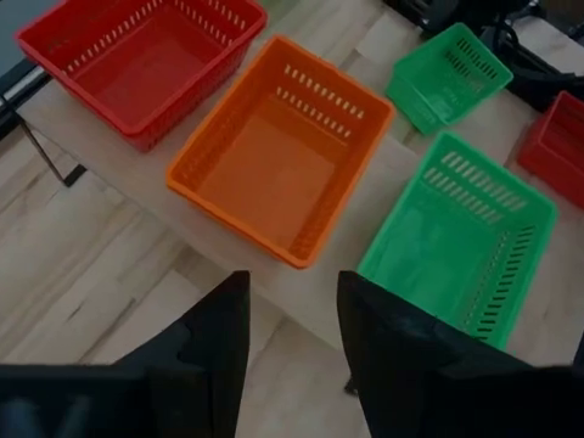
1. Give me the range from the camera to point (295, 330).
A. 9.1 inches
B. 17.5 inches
B
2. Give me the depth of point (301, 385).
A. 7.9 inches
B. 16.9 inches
B
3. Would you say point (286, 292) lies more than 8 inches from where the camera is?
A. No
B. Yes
B
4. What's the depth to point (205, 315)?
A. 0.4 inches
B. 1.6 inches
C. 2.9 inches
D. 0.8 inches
C
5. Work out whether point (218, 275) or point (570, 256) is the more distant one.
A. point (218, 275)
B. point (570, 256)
B
